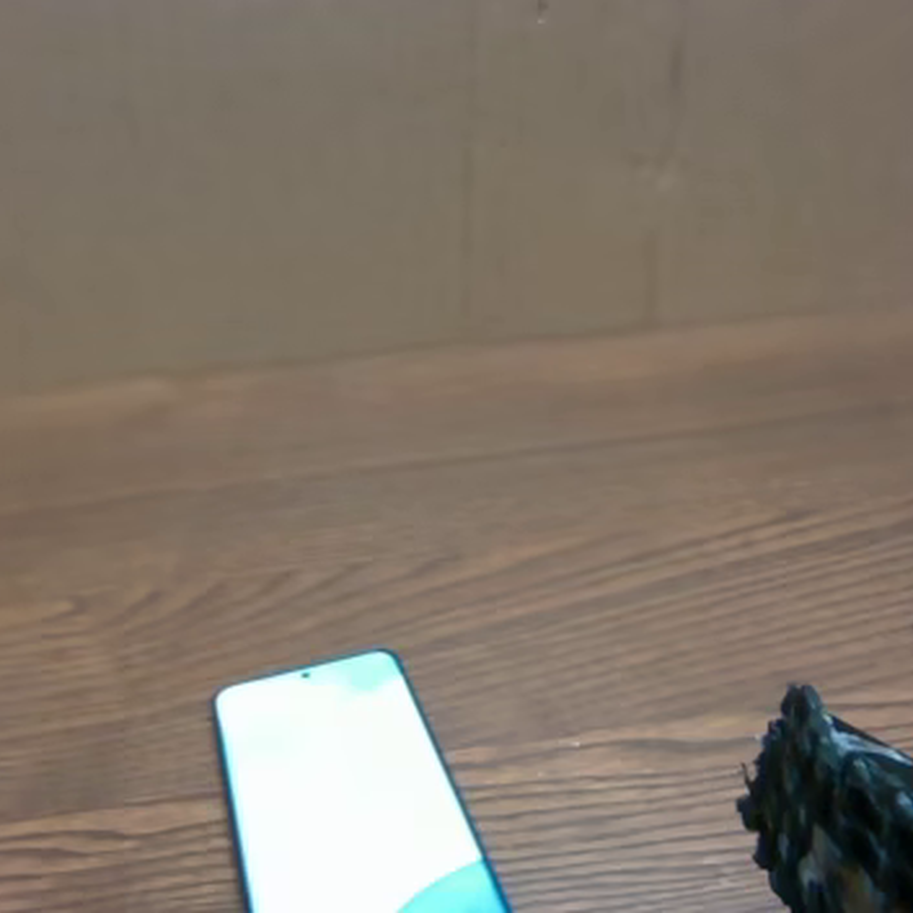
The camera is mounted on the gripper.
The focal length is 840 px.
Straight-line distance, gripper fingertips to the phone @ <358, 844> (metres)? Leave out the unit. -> 0.199
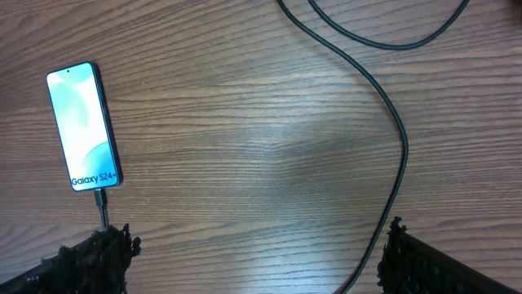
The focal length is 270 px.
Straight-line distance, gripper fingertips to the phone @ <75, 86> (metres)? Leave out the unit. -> 0.349
